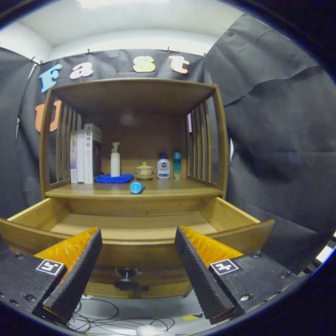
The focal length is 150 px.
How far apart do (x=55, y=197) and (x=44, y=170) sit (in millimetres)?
102

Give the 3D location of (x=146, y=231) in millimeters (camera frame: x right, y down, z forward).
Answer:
(-54, 201, 380)

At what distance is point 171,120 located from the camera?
0.736 metres

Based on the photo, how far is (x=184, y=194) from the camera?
40.9cm

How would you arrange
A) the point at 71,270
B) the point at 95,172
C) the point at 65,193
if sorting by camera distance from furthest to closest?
the point at 95,172
the point at 65,193
the point at 71,270

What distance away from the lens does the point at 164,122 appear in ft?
2.395

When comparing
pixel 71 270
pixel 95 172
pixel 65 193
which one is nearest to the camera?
pixel 71 270

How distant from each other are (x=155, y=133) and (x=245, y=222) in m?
0.603

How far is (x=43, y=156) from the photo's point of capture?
319 mm

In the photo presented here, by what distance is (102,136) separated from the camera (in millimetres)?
674

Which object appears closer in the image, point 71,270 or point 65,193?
point 71,270

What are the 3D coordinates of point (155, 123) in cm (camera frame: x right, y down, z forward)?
(-5.6, -25.5, 72.2)

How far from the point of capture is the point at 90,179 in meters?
0.531

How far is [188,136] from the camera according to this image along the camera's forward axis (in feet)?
2.338

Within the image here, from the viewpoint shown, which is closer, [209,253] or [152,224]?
[209,253]

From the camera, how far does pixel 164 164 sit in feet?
2.282

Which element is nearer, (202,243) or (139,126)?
(202,243)

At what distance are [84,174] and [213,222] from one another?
0.505 metres

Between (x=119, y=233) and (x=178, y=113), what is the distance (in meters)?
0.647

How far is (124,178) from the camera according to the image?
59.0cm

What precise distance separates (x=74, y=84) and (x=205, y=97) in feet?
1.569

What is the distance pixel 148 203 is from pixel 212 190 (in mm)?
210

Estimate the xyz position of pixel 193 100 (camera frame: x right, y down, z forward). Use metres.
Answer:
(0.117, -0.314, 0.550)
